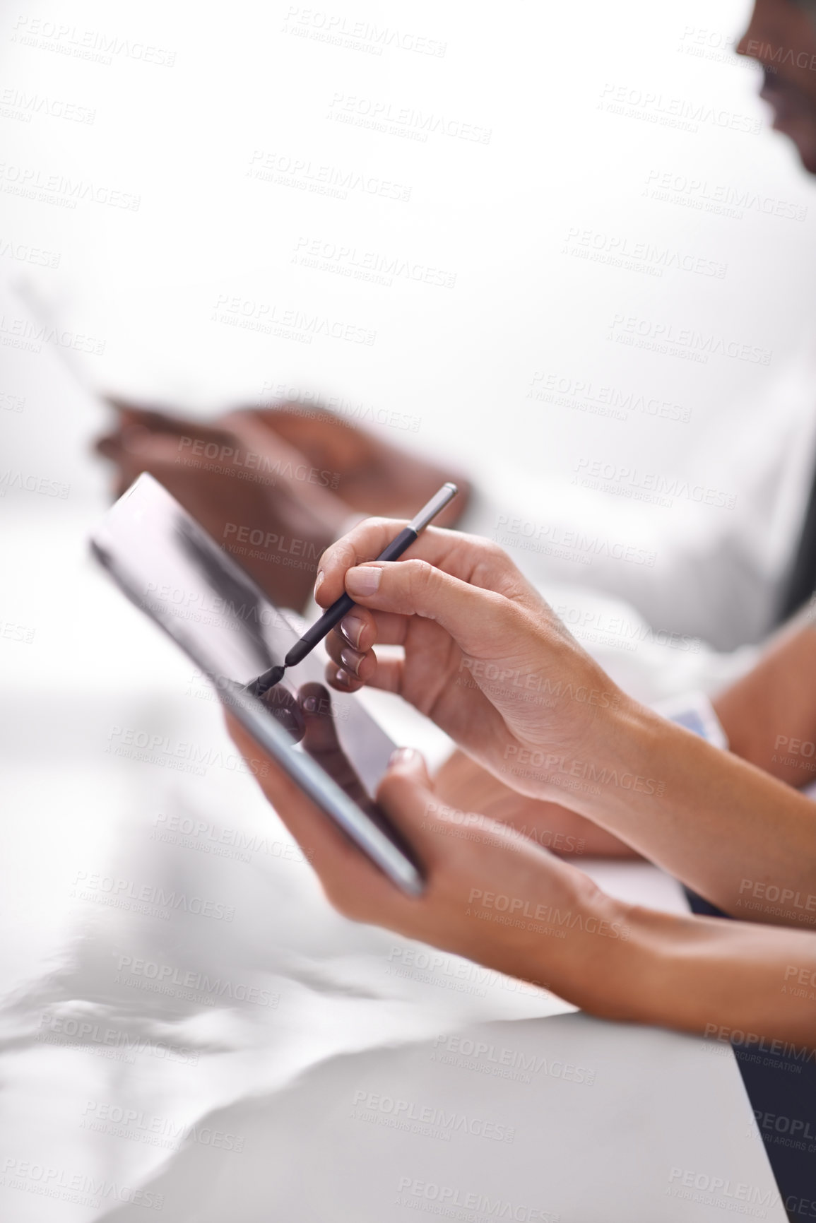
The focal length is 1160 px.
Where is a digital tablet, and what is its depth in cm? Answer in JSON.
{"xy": [249, 651], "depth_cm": 47.5}
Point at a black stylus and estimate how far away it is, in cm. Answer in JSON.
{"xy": [346, 600], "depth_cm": 47.3}
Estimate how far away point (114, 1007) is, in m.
0.420
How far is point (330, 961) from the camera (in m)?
0.461
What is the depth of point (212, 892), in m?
0.480
